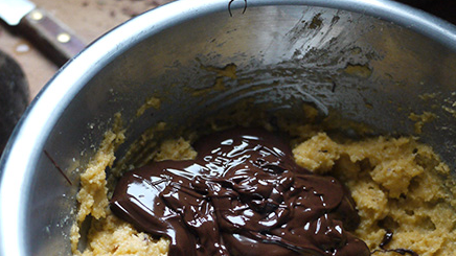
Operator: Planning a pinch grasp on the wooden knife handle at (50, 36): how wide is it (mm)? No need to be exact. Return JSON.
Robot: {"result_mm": 19}
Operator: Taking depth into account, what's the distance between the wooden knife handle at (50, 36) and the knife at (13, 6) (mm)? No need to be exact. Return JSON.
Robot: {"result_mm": 34}
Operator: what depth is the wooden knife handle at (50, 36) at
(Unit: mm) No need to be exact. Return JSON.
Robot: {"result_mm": 573}
